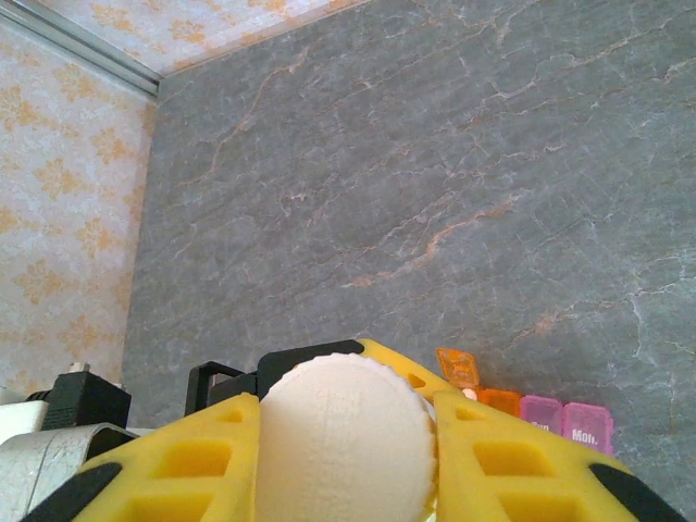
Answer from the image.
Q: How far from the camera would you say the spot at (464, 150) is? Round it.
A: around 15 in
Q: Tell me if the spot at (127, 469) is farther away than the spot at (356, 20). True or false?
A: false
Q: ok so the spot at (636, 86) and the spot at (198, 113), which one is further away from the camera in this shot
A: the spot at (198, 113)
